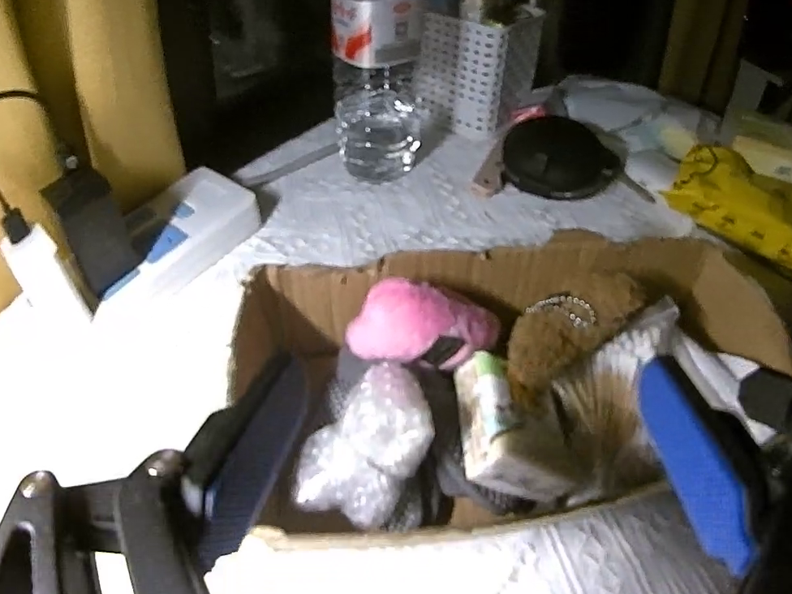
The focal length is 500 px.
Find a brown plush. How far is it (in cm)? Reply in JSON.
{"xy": [557, 349], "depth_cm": 21.7}
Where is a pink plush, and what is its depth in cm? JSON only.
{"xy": [419, 320], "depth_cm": 21.5}
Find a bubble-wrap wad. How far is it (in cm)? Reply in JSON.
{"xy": [366, 436], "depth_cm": 18.0}
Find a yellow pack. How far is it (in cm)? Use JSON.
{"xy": [746, 203], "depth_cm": 34.6}
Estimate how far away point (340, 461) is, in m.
0.176
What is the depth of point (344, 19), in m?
0.312
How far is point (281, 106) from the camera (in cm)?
47.4
